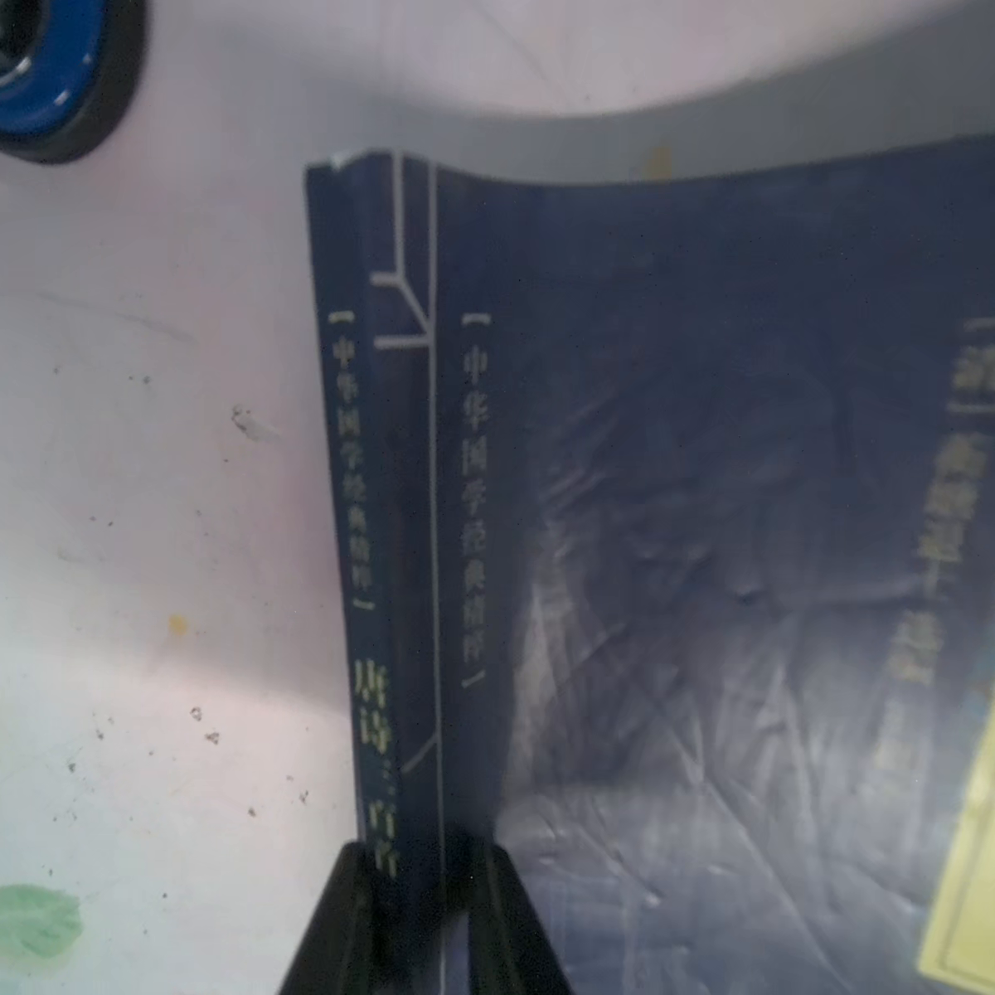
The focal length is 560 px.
Report fingertip-to-book located at (711, 416) range.
A: 37 mm B: 80 mm C: 172 mm D: 371 mm
B
